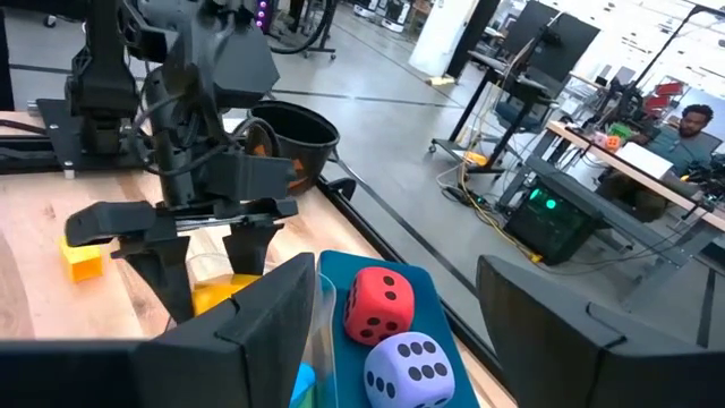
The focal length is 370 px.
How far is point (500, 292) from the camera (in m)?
0.09
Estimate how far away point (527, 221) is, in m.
3.06
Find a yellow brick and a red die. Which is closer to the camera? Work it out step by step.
Yellow brick: at (82, 258), depth ≈ 42.9 cm
Red die: at (381, 302), depth ≈ 48.1 cm
Compare the depths: 42.9 < 48.1
Closer to the camera: yellow brick
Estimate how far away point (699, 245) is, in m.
2.50
